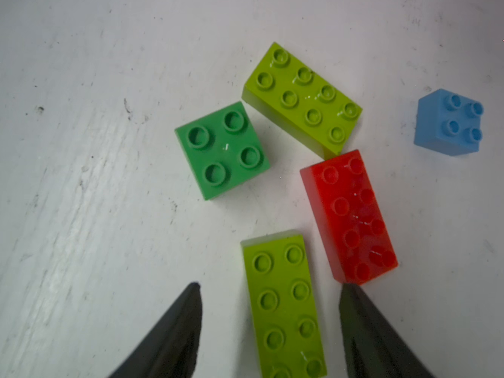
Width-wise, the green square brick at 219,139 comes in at 3 centimeters.
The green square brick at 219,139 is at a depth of 11 centimeters.
